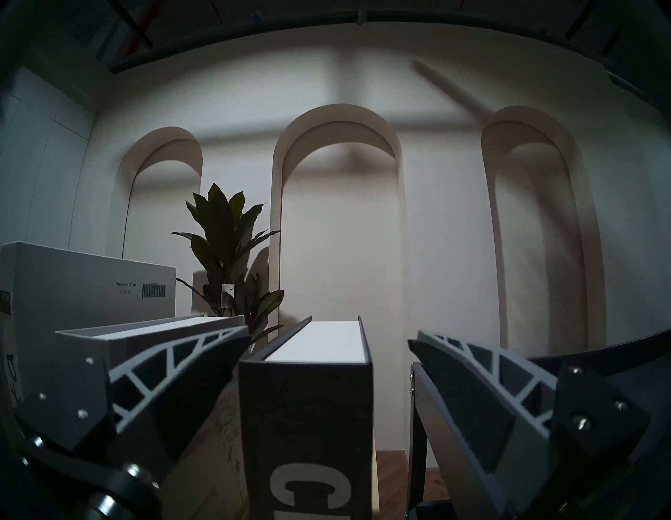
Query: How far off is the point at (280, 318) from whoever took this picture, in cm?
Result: ~163.2 cm
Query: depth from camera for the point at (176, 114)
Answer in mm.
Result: ~1689 mm
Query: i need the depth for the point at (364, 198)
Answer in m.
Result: ~1.669 m
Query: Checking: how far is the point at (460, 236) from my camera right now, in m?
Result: ~1.395 m
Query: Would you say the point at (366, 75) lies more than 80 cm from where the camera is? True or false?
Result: True
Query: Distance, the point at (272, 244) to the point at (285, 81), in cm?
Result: ~114.2 cm
